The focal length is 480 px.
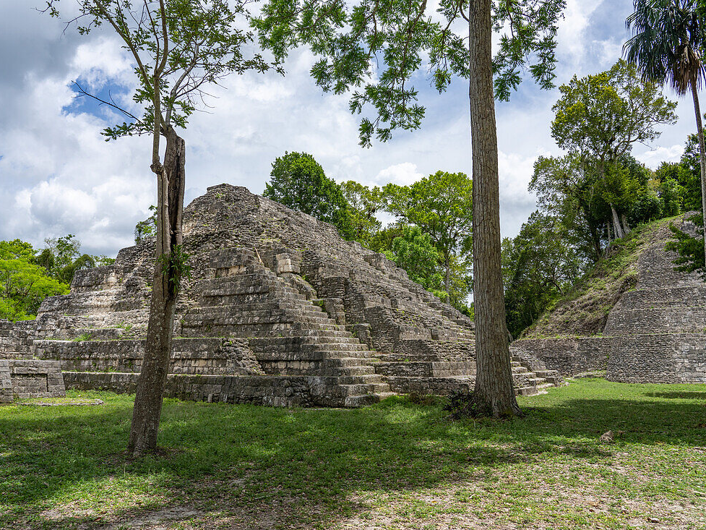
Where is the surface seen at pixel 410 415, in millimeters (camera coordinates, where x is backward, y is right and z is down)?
(-8476, 1005, 2628)

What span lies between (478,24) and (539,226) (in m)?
25.2

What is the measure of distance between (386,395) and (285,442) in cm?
456

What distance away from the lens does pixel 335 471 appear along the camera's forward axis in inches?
193

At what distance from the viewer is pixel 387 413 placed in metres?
8.63

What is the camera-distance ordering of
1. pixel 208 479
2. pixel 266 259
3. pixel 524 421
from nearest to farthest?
pixel 208 479 < pixel 524 421 < pixel 266 259

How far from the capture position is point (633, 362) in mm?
18591

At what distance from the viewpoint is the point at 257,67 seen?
23.6 feet

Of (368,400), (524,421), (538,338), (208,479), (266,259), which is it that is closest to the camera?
(208,479)

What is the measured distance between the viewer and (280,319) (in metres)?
11.7

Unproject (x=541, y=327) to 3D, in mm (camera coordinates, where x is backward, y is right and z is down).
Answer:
(-25966, 9983, 3340)

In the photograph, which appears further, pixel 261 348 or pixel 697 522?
pixel 261 348

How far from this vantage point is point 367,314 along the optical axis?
13286 millimetres

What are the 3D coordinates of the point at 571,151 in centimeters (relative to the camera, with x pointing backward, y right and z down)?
(-2986, 1326, -690)

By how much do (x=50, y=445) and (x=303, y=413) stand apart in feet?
13.7

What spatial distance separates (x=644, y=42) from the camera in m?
12.3

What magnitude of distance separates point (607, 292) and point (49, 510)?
2646 centimetres

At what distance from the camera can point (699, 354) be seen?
694 inches

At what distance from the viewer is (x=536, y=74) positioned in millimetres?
11261

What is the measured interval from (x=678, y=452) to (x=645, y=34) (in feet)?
35.9

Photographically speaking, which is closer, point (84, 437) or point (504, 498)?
point (504, 498)

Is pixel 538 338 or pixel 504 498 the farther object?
pixel 538 338

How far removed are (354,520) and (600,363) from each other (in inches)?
803
